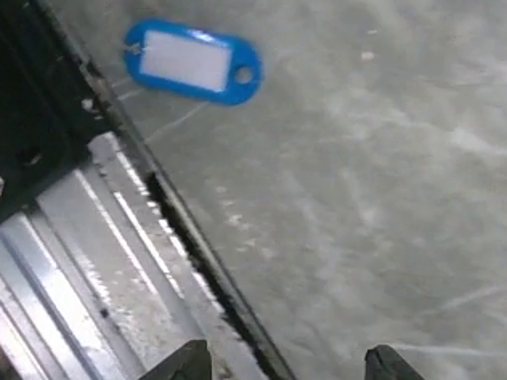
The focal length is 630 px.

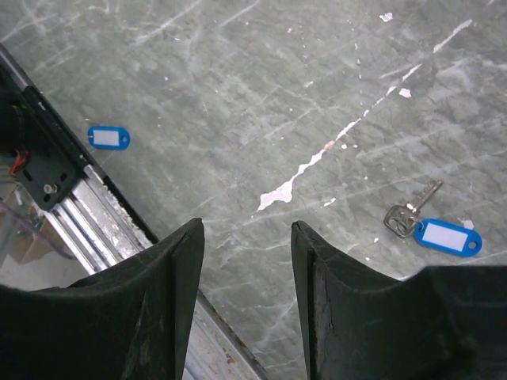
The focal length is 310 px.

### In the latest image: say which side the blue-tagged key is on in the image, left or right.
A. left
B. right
B

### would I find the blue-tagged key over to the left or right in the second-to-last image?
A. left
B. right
A

